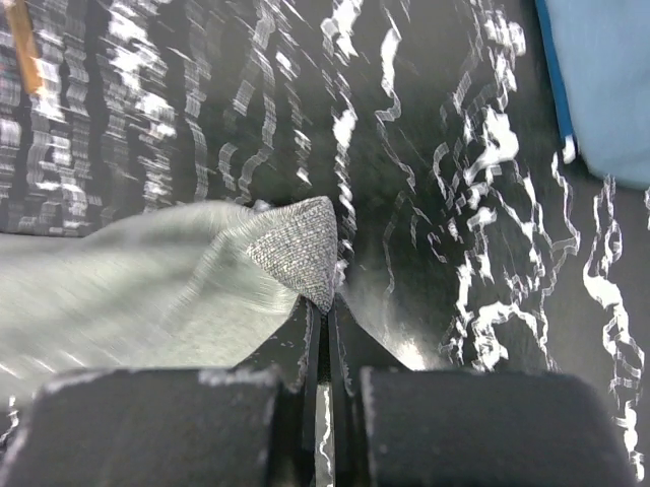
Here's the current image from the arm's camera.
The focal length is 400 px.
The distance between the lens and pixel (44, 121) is 0.411 m.
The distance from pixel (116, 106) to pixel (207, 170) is 0.121 m.
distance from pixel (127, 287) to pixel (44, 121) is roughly 0.201 m
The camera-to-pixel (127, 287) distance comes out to 0.383 m.
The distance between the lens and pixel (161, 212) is 0.383 m.
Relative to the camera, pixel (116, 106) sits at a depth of 0.389 m.
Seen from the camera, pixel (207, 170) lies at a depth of 0.370 m.
